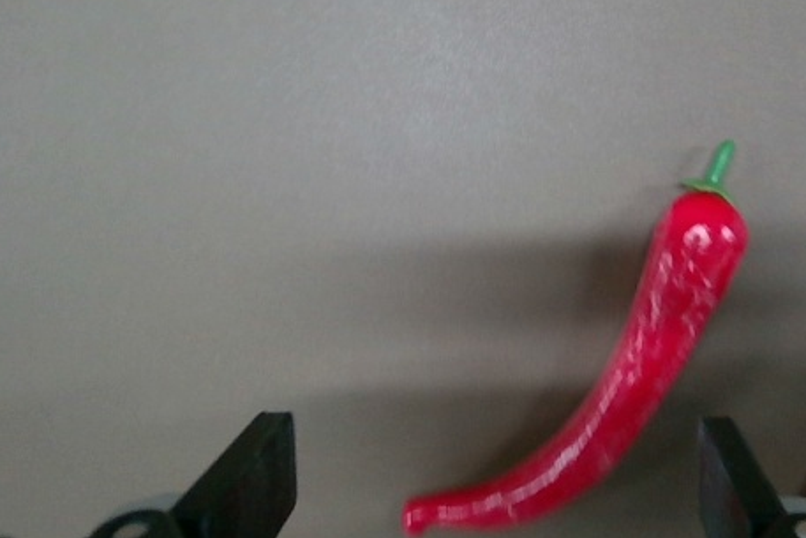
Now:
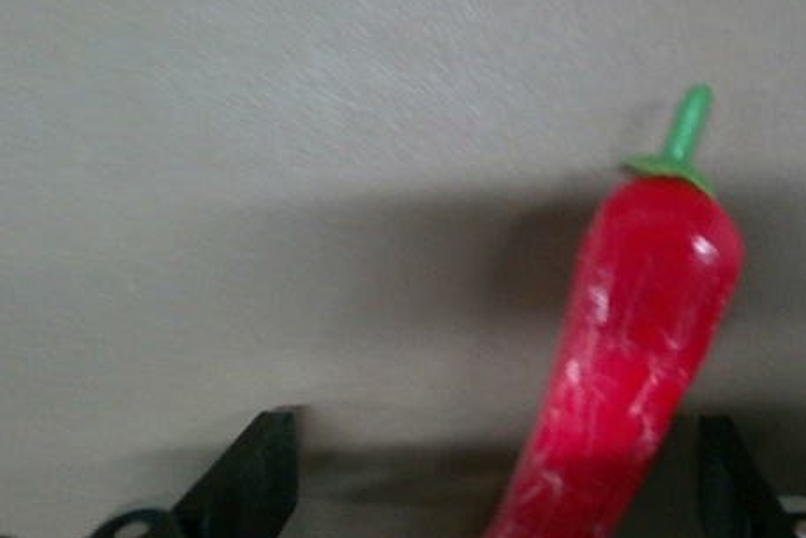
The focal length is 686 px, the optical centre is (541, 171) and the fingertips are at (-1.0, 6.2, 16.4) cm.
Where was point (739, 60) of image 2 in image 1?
[754, 125]
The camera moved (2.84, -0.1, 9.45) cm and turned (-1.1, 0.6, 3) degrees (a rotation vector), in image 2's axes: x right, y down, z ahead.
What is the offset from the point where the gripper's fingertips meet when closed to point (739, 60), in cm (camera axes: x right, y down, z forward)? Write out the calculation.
Match in image 1: (754, 125)
Lens distortion: small
Without the rotation = (754, 125) rotated by (1.1, -0.6, -3) degrees = (743, 101)
Parallax in y = 101 - 60 = 41 px
Pixels from centre = 101 - 171 = -70 px
Depth = (focal length * move down - pixels from centre * move ahead) / parallax = (686 * (-0.1) - (-70) * 9.45) / 41 = (-68.6 - (-661.5)) / 41 = 592.9 / 41 = 14.5 cm
Right of the camera = (x - centre x) * depth / focal length = (739 - 541) * 14.5 / 686 = 4.2 cm
Down from the camera = (y - centre y) * depth / focal length = (60 - 171) * 14.5 / 686 = -2.3 cm
Offset = (right, down, depth) - fingertips = (4.2, -2.3, 14.5) - (-1.0, 6.2, 16.4) = (5.2, -8.5, -1.9) cm
Would the fingertips close on that exact spot? no
